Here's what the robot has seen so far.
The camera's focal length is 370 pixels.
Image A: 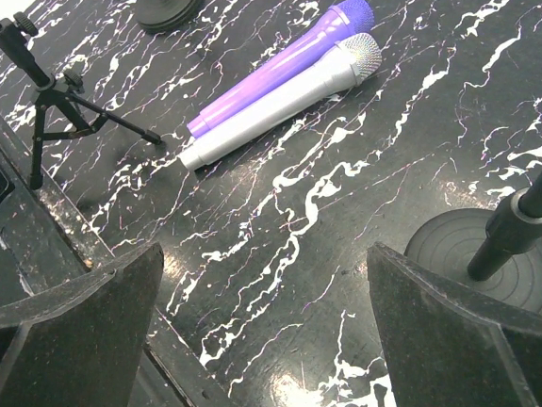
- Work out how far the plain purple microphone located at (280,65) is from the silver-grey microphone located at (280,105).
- 0.050 m
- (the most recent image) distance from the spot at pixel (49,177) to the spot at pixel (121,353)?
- 0.471 m
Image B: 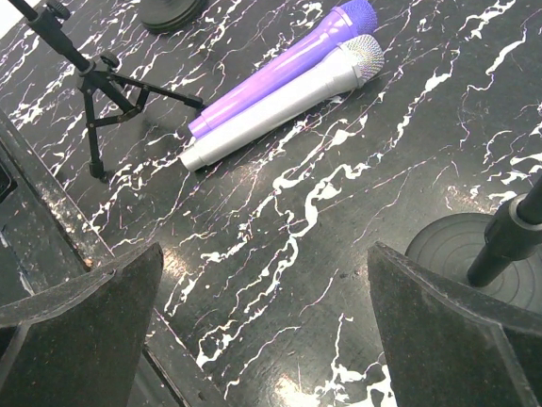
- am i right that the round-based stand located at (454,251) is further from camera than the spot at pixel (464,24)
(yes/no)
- no
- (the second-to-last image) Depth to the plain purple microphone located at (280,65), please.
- 0.399 m
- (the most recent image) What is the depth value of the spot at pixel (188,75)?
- 0.486 m
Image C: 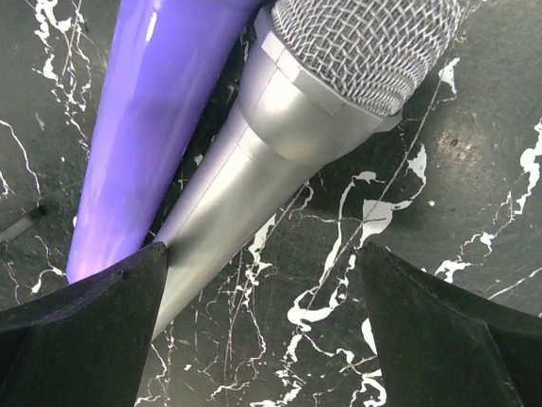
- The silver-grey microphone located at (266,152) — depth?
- 0.114 m
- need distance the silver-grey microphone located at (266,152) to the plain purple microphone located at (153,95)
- 0.040 m
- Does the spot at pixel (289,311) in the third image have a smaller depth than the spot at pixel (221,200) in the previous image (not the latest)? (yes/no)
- yes
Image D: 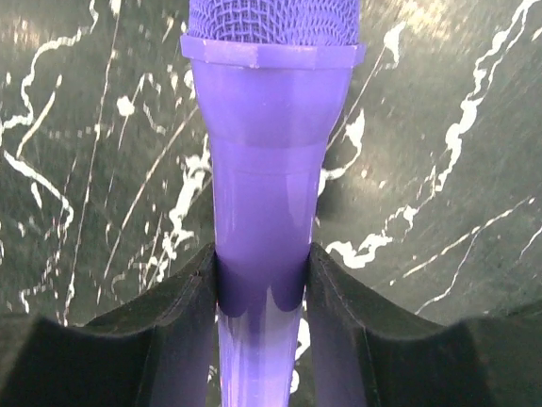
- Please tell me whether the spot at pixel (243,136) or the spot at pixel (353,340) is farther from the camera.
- the spot at pixel (243,136)
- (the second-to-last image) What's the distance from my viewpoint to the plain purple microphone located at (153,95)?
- 0.116 m
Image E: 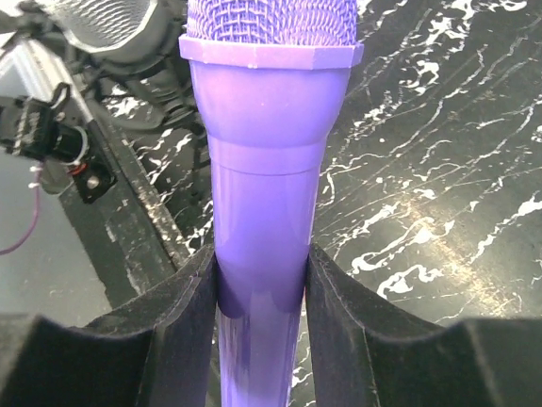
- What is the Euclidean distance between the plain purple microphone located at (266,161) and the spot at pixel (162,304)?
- 0.044 m
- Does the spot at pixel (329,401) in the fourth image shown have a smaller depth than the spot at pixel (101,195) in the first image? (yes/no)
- yes
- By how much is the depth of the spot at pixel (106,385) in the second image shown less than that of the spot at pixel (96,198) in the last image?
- 0.486 m
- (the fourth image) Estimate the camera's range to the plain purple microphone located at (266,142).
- 0.097 m
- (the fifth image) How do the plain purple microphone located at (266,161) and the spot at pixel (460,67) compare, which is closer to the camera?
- the plain purple microphone located at (266,161)
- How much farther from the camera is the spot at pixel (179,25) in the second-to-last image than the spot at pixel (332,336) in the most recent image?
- 0.046 m
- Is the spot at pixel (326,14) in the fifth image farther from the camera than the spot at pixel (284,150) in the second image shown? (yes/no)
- no
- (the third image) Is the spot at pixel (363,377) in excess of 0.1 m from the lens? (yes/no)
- yes
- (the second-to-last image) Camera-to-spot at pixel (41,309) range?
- 0.205 m
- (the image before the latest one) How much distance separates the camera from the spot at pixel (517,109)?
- 0.136 m
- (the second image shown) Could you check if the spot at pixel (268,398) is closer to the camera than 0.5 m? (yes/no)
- yes
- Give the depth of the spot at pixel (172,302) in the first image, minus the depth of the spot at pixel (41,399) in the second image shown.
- 0.295 m
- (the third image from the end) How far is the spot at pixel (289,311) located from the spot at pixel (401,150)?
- 0.109 m
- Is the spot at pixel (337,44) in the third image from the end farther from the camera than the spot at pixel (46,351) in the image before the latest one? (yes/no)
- yes
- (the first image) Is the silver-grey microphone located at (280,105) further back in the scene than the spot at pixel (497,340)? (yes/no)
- yes
